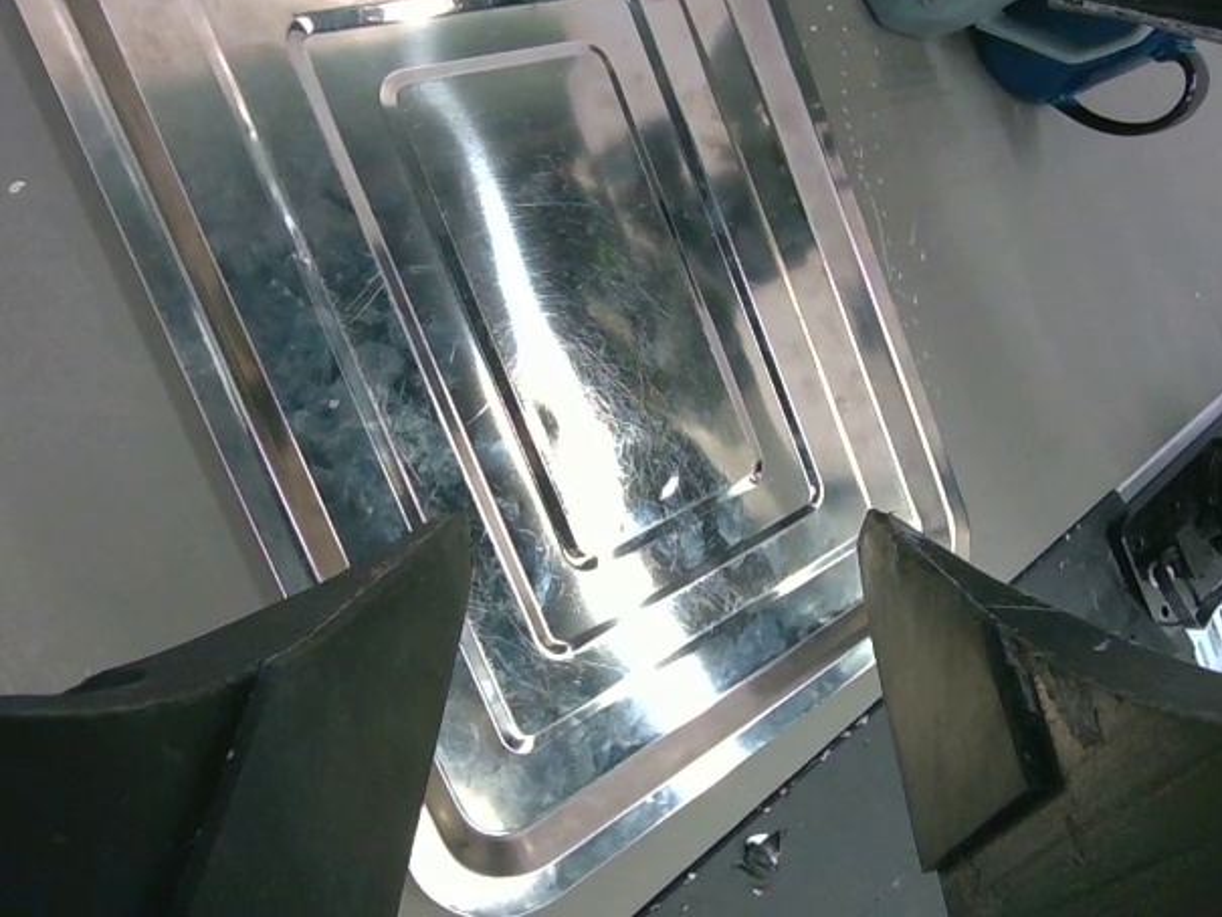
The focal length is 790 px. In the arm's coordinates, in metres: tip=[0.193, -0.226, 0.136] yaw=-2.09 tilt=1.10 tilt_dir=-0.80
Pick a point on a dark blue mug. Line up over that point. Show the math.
Dark blue mug: at (1043, 53)
Going straight down, the gripper lands at: (485, 544)
Offset right in the picture ≈ 0.245 m
Offset up in the picture ≈ 0.229 m
Picture right, in the arm's axes = (cos(yaw), sin(yaw)) = (cos(-2.09), sin(-2.09)) = (-0.496, -0.868)
Picture up, in the arm's axes = (-sin(yaw), cos(yaw)) = (0.868, -0.496)
Move = offset right * picture right + offset up * picture up = 0.245 * (-0.496, -0.868) + 0.229 * (0.868, -0.496) = (0.077, -0.326) m
New position = tip + move = (0.193, -0.226) + (0.077, -0.326) = (0.270, -0.552) m
Length of the move = sqrt(0.077^2 + (-0.326)^2) = 0.335 m
Lined up already (within 0.02 m)? 0.335 >= 0.02, so no
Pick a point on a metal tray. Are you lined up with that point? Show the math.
Metal tray: at (491, 229)
Going straight down, the gripper lands at: (485, 544)
Offset right in the picture ≈ -0.003 m
Offset up in the picture ≈ 0.106 m
Picture right, in the arm's axes = (cos(yaw), sin(yaw)) = (cos(-2.09), sin(-2.09)) = (-0.496, -0.868)
Picture up, in the arm's axes = (-sin(yaw), cos(yaw)) = (0.868, -0.496)
Move = offset right * picture right + offset up * picture up = -0.003 * (-0.496, -0.868) + 0.106 * (0.868, -0.496) = (0.093, -0.050) m
New position = tip + move = (0.193, -0.226) + (0.093, -0.050) = (0.286, -0.276) m
Length of the move = sqrt(0.093^2 + (-0.050)^2) = 0.106 m
Lined up (within 0.02 m)? 0.106 >= 0.02, so no
